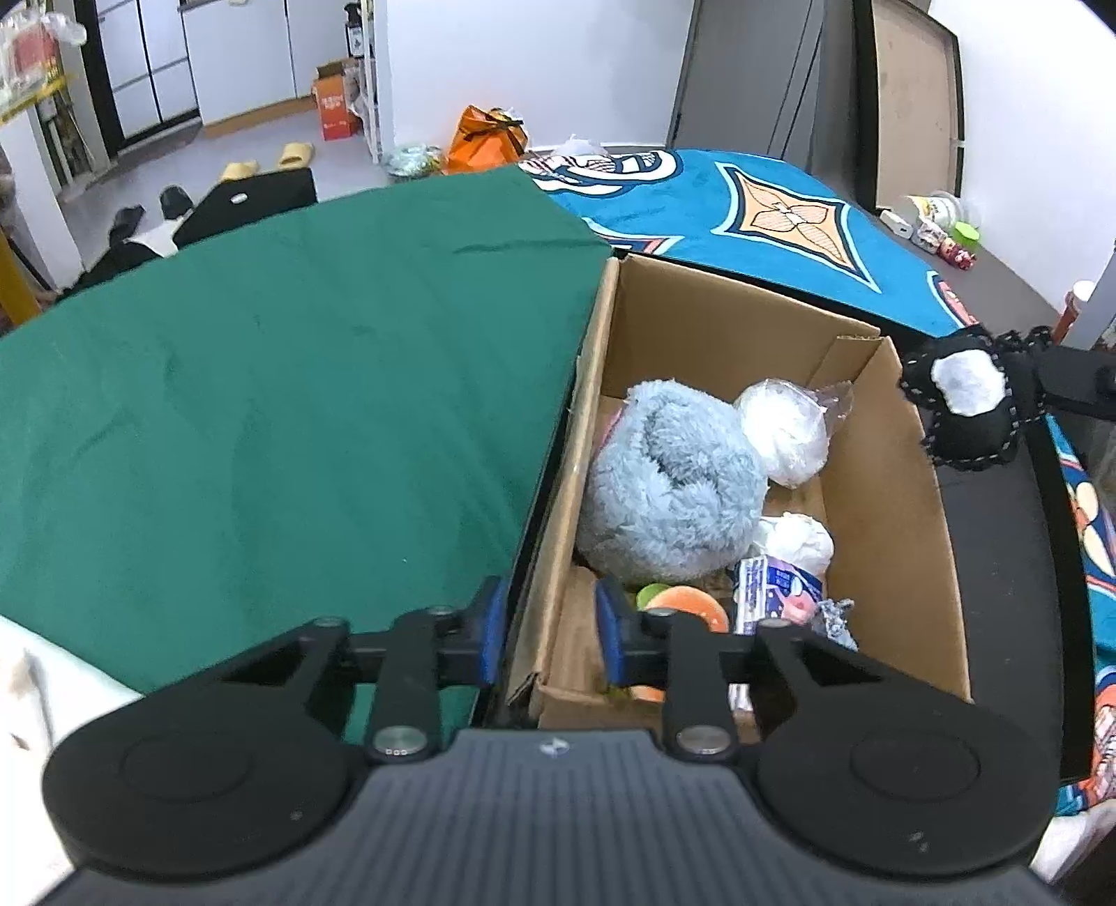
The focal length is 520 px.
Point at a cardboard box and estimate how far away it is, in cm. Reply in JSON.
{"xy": [335, 89], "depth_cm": 141.0}
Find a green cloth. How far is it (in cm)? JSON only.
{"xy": [300, 417], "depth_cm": 30.0}
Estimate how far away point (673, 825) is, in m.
0.044
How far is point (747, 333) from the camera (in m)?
0.247
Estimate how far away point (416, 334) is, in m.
0.345
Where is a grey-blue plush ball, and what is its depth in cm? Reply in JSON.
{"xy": [676, 486], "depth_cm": 20.6}
